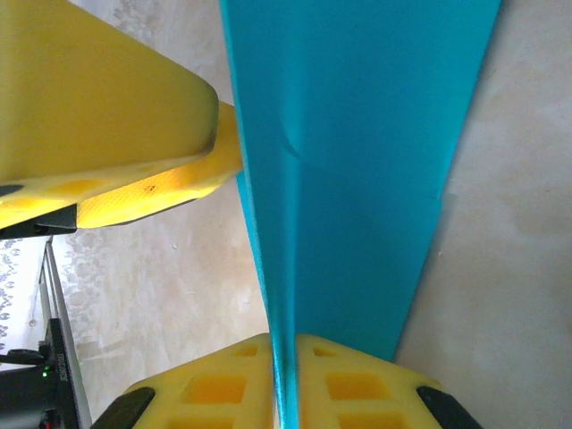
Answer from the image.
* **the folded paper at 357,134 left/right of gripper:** right
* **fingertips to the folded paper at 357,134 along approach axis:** 19 millimetres
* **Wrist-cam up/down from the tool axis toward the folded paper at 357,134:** up
